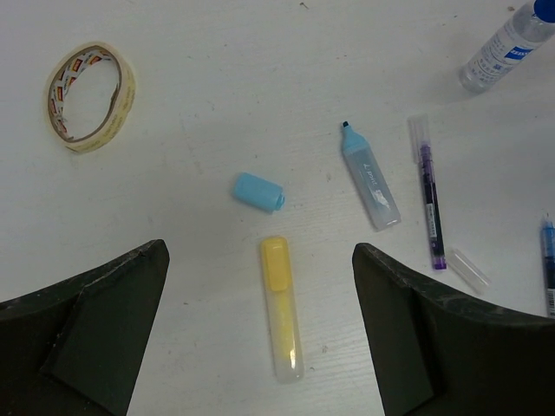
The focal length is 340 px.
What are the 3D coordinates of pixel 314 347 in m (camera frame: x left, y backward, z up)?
(-0.037, -0.290, -0.117)

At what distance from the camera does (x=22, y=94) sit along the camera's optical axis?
1.082ft

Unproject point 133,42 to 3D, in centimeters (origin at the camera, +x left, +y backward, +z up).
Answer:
(13.7, -33.6, 16.9)

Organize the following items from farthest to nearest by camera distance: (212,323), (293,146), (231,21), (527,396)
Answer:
(231,21), (293,146), (212,323), (527,396)

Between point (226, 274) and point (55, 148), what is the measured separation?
0.20 metres

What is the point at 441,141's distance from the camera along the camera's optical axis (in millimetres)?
316

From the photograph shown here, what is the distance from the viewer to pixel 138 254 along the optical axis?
0.399ft

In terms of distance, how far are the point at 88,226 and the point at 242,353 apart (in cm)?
17.9

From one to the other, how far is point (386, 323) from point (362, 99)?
26.5 cm

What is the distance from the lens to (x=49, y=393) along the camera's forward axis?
7.5 cm

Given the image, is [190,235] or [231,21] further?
[231,21]

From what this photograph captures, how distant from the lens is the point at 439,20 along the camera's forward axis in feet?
1.10

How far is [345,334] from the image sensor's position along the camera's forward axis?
291 mm

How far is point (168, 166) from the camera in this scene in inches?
12.46

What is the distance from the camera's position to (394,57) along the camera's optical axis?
1.080 ft

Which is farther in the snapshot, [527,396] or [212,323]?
[212,323]

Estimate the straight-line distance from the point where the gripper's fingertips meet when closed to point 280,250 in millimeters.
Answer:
142

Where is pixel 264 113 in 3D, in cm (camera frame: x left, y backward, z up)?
(0.7, -32.3, 9.3)

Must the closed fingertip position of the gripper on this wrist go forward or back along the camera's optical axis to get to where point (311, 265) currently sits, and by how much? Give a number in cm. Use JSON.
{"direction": "forward", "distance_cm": 15.1}

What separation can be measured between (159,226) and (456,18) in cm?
35.3

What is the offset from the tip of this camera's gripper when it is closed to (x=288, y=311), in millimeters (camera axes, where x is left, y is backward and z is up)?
(-20, -136, -67)

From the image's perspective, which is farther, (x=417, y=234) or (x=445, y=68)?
(x=445, y=68)

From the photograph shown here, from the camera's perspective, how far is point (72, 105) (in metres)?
0.33

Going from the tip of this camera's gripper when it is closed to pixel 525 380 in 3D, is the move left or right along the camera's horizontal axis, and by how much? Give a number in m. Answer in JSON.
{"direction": "right", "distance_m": 0.045}

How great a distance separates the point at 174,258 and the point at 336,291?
0.480ft

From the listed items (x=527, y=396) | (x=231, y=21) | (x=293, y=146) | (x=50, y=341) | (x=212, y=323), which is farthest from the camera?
(x=231, y=21)

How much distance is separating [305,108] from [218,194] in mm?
116
